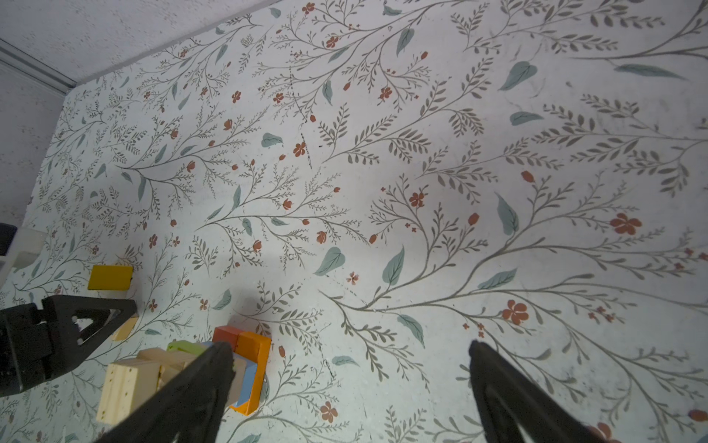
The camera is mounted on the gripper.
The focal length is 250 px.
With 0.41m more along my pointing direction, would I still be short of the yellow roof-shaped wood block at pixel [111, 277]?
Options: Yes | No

No

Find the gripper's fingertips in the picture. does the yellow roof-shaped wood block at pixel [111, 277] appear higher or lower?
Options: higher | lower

higher

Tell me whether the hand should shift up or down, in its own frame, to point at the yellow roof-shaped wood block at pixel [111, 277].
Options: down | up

down

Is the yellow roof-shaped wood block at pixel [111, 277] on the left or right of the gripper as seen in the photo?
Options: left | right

left

